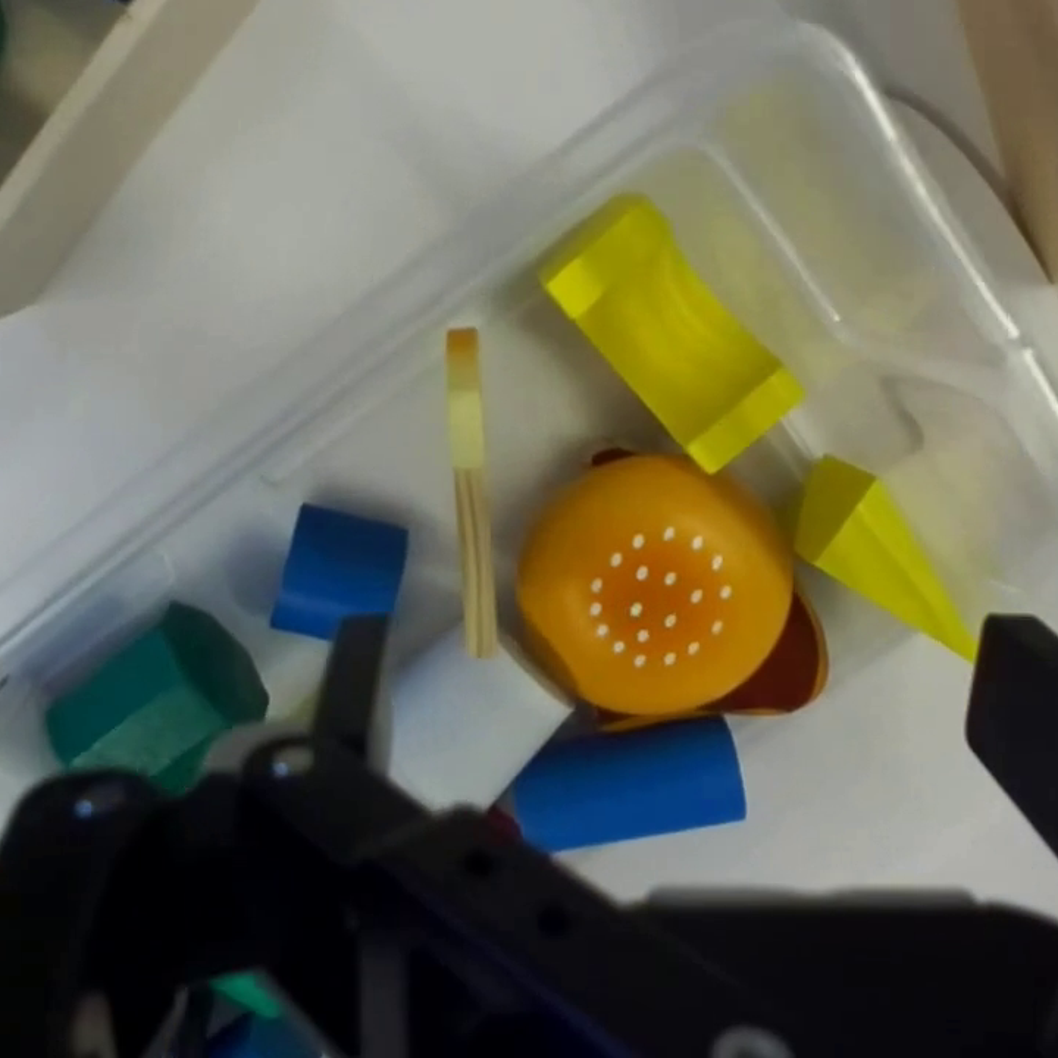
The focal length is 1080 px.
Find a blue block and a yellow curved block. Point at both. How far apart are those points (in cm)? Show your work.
Blue block: at (346, 560), depth ≈ 26.9 cm
Yellow curved block: at (706, 376), depth ≈ 26.1 cm
Difference in the image plane ≈ 9.9 cm
Depth difference = 26.9 − 26.1 = 0.8 cm
Distance = √(difference in the image plane² + depth difference²) = √(9.9² + 0.8²) = 9.9 cm
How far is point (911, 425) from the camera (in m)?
0.287
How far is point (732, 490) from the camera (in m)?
0.268
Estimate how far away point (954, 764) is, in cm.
32.4
